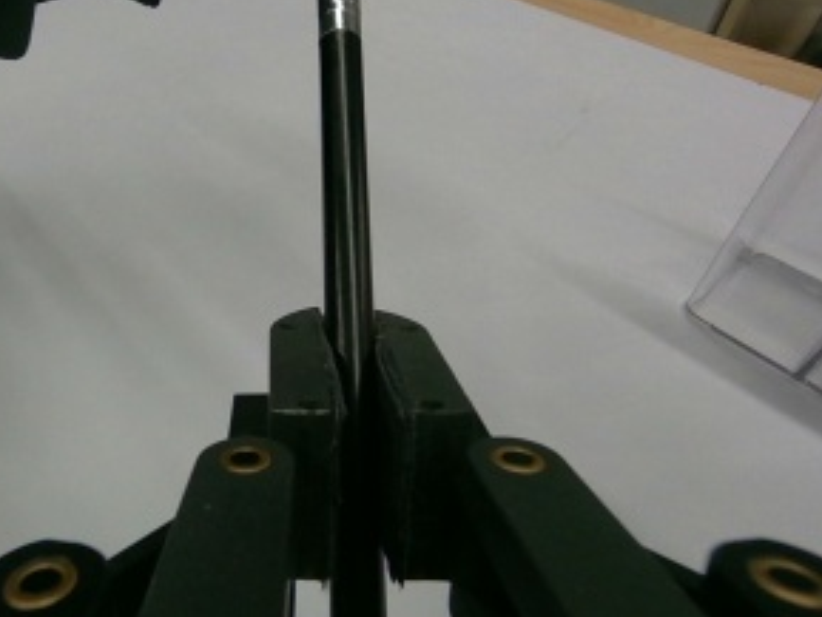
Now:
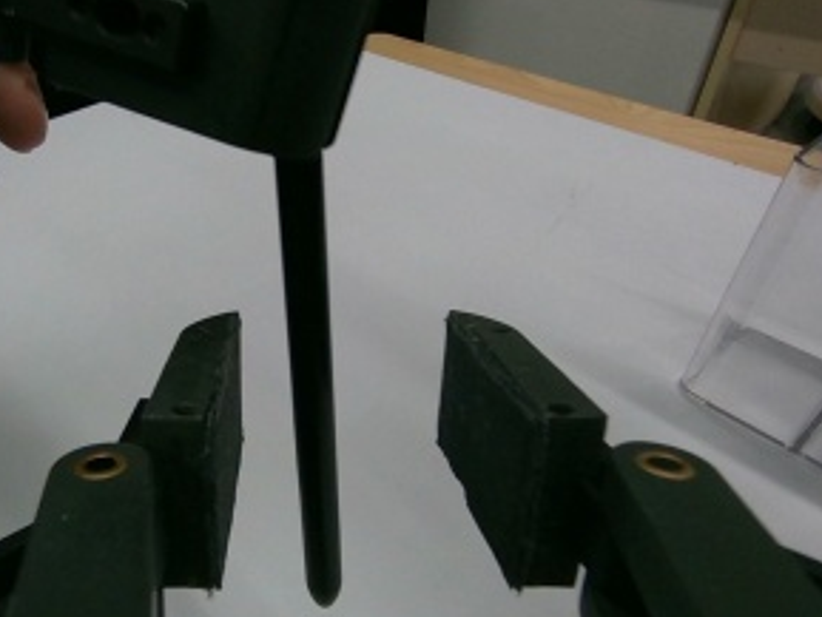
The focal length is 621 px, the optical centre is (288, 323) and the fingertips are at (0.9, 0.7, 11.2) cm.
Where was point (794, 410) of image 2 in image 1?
[802, 337]
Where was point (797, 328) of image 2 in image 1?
[812, 255]
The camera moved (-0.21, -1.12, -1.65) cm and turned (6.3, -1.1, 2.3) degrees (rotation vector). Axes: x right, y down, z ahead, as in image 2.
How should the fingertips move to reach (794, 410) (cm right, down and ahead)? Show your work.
Match in image 1: (802, 337)
Lens distortion: small
Without the rotation = (802, 337) rotated by (-6.3, 1.1, -2.3) degrees = (828, 385)
Parallax in x = 828 − 794 = 34 px
Pixels from centre = 828 − 288 = 540 px
Depth = (focal length × move right − pixels from centre × move ahead) / parallax = (621 × (-0.21) − 540 × (-1.65)) / 34 = (-130.41 − (-891)) / 34 = 760.59 / 34 = 22.4 cm
Right of the camera ≈ 18.5 cm
Down from the camera ≈ 3.2 cm
Offset = (right, down, depth) − fingertips = (18.5, 3.2, 22.4) − (0.9, 0.7, 11.2) = (17.6, 2.5, 11.2) cm
If I closed now, would that point be between the fingertips? no
